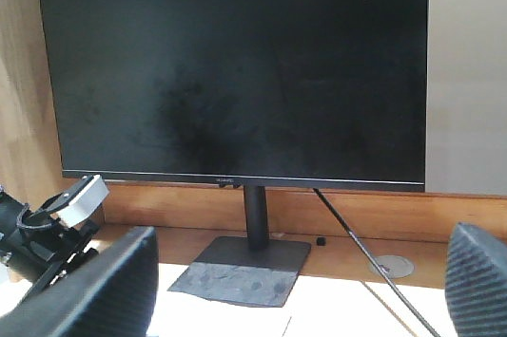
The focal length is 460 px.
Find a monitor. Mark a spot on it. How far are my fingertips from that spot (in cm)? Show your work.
Where the fingertips would meet: at (304, 256), depth ~ 12.0 cm
Monitor: at (238, 63), depth ~ 62.3 cm
Ahead = object depth - fingertip depth = 62.3 - 12.0 = 50.3 cm
Right of the fingertips ~ -8.8 cm
Down from the fingertips ~ -13.4 cm
Distance = sqrt(ahead**2 + right**2 + down**2) = sqrt(50.3**2 + (-8.8)**2 + (-13.4)**2) = 52.8 cm
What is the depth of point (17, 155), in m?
0.728
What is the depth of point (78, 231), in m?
0.530
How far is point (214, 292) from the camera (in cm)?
67.0
